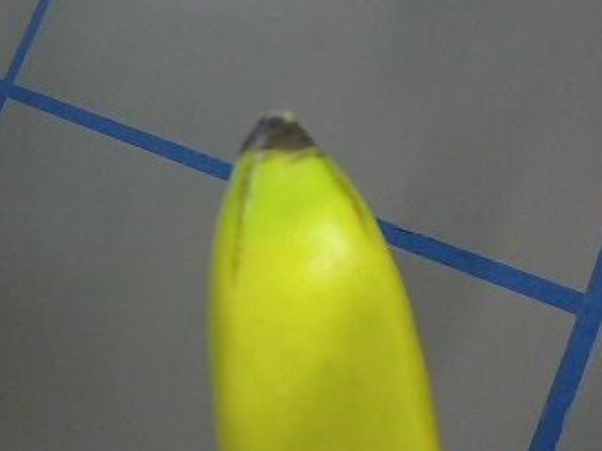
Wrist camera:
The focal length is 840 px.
**How far is the surface at <318, 105> from where the picture was taken?**
~45.2 centimeters

**How far back from the lens is the surface at <11, 162>?**
~54.5 centimeters

**Which sits closer to the camera, the surface at <535, 60> or the surface at <240, 346>, in this frame?**
the surface at <240, 346>

**Give me the range from the camera to the surface at <28, 339>.**
~50.7 centimeters

**Given 30 centimeters, is the surface at <238, 422> nearer the camera than that? (yes/no)**
yes

**I'd like the distance from the camera to the surface at <44, 442>.**
~48.6 centimeters

**The surface at <535, 60> from the surface at <318, 105>, distance?**
~11.6 centimeters

